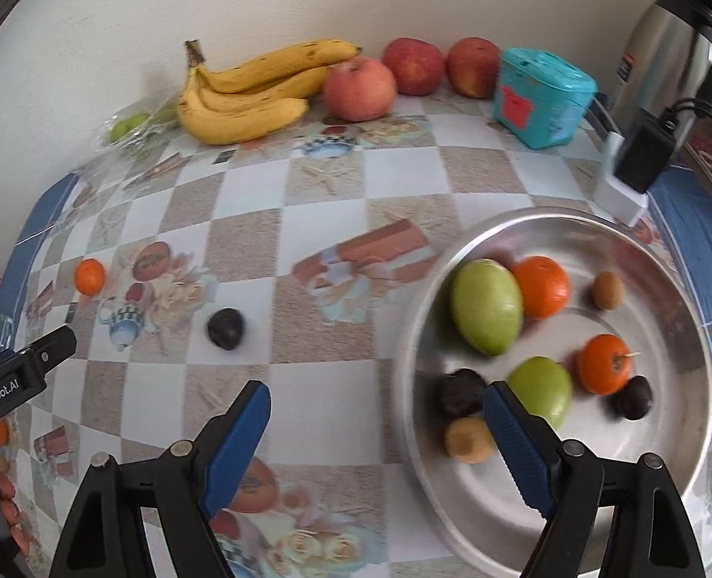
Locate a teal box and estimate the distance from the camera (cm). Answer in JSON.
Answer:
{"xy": [542, 97], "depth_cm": 19.7}

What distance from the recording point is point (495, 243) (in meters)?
0.176

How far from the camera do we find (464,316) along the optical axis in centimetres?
15.6

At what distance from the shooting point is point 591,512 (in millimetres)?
40

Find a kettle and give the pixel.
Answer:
[676, 49]

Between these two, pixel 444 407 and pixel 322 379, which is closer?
pixel 444 407

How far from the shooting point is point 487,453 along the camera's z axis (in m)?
0.130

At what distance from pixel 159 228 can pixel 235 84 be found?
0.617 ft

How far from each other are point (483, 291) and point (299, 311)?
11.4 centimetres

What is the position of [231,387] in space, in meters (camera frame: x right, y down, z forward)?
(-0.081, 0.063, 0.182)

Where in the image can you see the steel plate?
(635,439)

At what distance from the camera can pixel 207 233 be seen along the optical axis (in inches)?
9.53

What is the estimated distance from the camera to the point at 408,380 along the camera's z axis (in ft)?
0.463

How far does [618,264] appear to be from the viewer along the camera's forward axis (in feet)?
0.553

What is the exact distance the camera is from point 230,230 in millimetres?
238

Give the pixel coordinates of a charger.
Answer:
(641, 166)

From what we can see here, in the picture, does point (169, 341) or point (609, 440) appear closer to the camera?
point (609, 440)

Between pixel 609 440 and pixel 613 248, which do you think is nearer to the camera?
pixel 609 440

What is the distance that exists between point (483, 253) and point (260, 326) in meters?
0.149

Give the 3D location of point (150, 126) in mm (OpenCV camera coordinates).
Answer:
(-260, -205, 289)

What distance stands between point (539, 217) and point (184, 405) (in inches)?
10.55
